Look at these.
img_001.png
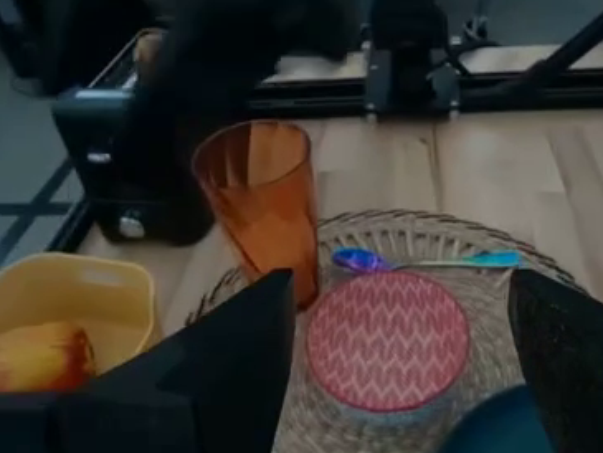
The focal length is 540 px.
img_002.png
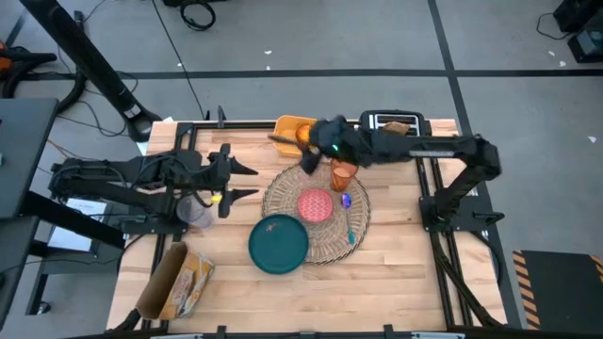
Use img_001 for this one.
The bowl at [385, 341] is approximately 11.8 centimeters in width.
